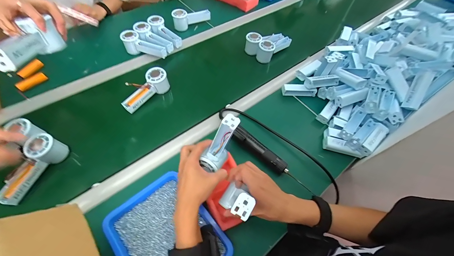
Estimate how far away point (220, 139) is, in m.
0.348
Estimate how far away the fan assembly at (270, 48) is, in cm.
73.7
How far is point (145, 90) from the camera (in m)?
0.547
